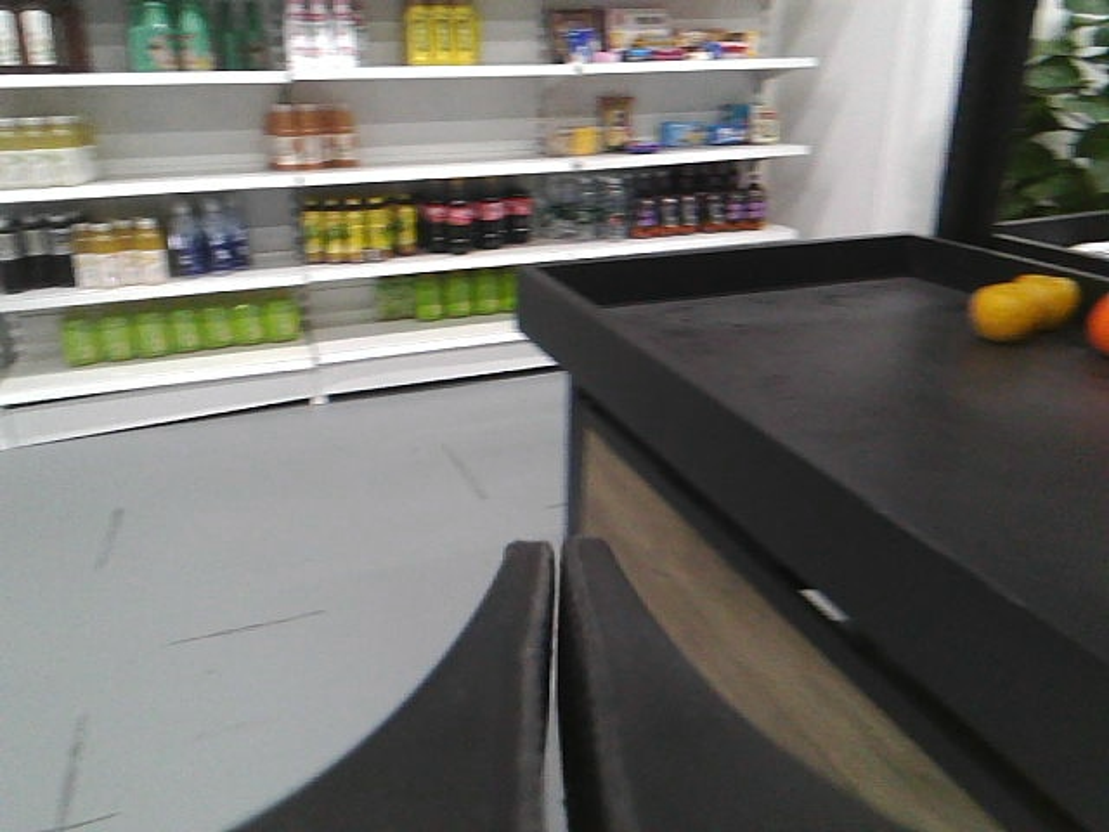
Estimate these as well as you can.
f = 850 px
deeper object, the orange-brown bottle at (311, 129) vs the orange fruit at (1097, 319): The orange-brown bottle.
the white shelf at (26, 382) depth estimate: 2548 mm.
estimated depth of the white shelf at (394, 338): 2885 mm.
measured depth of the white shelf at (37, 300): 2456 mm.
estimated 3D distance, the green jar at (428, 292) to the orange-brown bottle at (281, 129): 702 mm.
